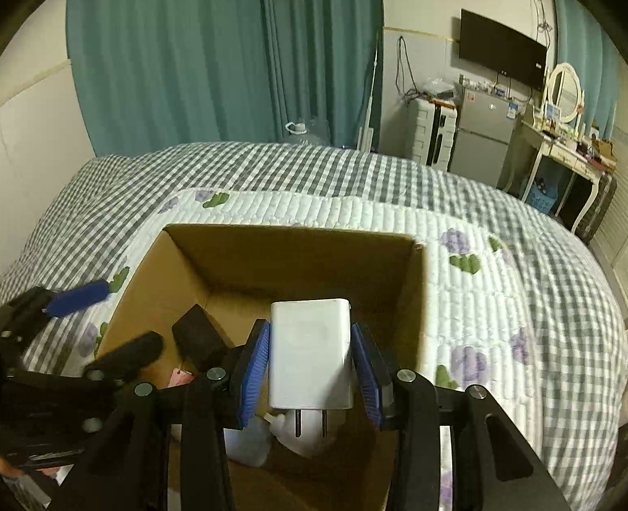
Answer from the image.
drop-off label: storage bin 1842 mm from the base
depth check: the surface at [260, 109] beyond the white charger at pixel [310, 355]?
Yes
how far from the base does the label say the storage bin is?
1842 mm
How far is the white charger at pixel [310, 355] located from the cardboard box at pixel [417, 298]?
Around 3.1 inches
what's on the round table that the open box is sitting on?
the box isn't on a round table, it's on a bed.
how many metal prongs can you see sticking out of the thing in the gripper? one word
two
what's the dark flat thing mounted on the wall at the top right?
a tv
